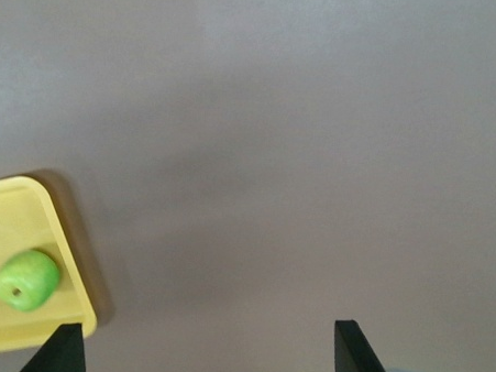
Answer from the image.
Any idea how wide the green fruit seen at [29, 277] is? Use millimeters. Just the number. 74
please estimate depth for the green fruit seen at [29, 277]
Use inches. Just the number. 22.6
